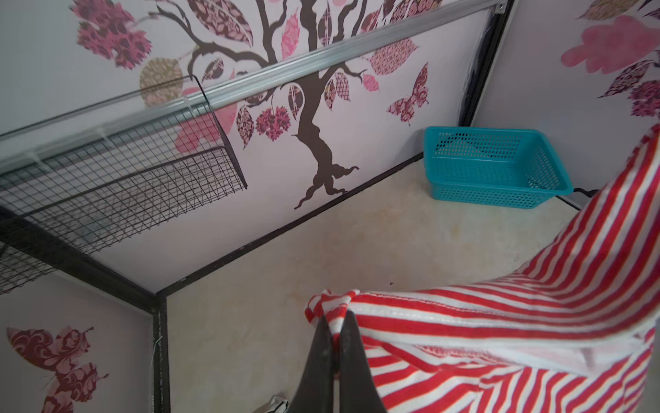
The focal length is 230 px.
<question>Compute the depth of the spot at pixel (510, 197) in camera coordinates. Report lengths in cm.</question>
<answer>64.1</answer>
<question>Give the 3D distance separating the spot at pixel (510, 197) and the spot at pixel (551, 124). Report lengths in cm.</question>
<answer>24.1</answer>
<question>The teal plastic basket at (492, 167) is how far from the camera? Report lengths in cm.</question>
<answer>78.5</answer>
